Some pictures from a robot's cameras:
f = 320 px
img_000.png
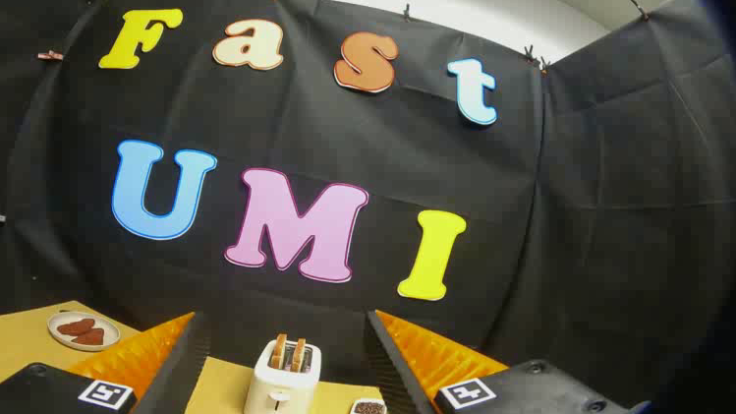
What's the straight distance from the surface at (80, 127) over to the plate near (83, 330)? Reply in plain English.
Straight line: 82.2 cm.
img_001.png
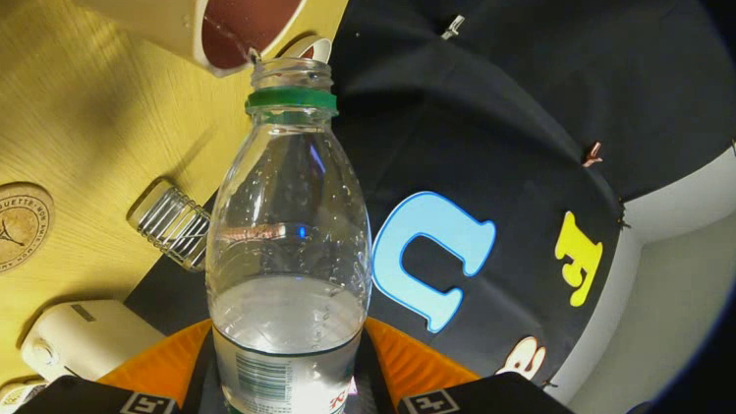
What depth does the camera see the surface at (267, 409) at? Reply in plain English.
I'd say 9.7 cm.
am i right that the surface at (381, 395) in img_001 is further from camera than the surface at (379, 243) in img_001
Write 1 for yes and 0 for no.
0
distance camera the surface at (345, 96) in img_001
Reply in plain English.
That's 81.6 cm.
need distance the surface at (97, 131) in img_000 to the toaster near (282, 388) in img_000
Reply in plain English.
About 108.0 cm apart.
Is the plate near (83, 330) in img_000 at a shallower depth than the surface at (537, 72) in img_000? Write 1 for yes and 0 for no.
1
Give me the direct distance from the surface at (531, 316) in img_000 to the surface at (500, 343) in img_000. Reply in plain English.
Roughly 15.4 cm in a straight line.
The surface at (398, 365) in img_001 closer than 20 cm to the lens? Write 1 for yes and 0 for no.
1
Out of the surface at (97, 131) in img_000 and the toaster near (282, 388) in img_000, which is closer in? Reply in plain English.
The toaster near (282, 388) in img_000 is closer to the camera.
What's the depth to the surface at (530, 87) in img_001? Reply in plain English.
It's 93.1 cm away.
